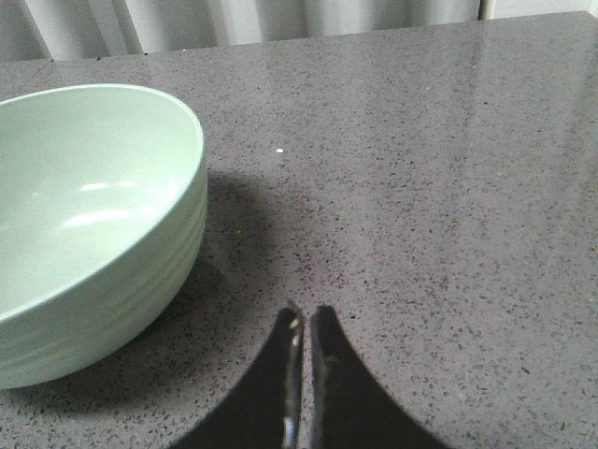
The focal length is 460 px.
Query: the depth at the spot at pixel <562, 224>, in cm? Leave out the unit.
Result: 29.5
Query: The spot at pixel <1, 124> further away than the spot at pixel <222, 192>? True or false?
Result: false
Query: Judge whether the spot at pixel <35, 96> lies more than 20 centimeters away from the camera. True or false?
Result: true
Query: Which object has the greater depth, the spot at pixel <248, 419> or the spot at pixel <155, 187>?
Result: spot at pixel <155, 187>
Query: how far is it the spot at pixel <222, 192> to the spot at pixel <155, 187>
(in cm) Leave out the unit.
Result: 5.9
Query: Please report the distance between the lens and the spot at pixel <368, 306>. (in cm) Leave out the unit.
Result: 26.3
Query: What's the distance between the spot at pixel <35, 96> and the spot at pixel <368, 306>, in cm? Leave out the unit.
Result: 25.0
